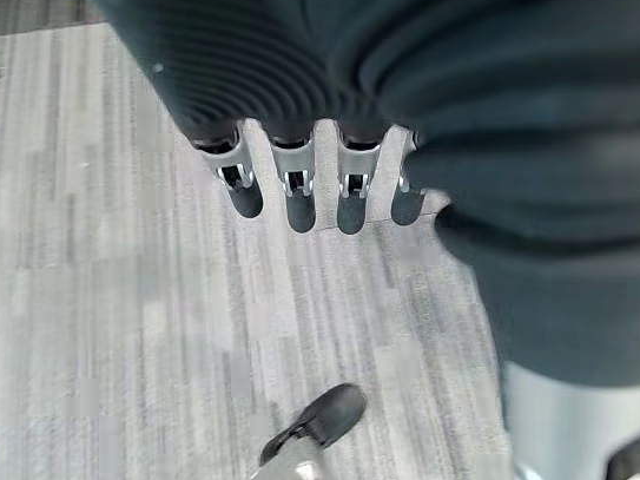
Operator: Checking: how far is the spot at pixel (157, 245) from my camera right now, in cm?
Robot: It's 60.9 centimetres away.
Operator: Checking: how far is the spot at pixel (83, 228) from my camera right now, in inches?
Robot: Close to 24.1 inches.
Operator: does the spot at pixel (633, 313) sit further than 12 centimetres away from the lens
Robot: no
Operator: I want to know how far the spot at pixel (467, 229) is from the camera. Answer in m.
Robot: I'd say 0.074 metres.
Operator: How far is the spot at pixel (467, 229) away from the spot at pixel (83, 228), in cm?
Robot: Roughly 67.5 centimetres.
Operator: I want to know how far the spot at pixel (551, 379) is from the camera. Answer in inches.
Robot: The depth is 3.0 inches.
